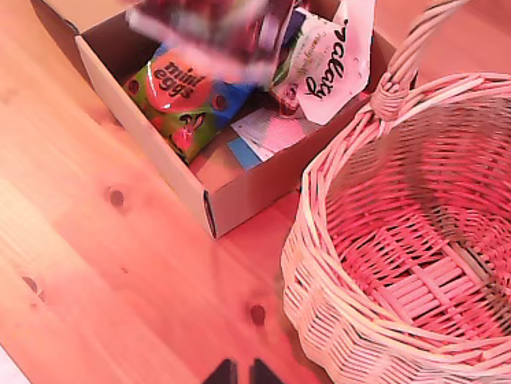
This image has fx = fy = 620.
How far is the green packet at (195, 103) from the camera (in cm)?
53.9
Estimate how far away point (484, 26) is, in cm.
57.5
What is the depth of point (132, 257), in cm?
48.6
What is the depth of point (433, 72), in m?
0.554
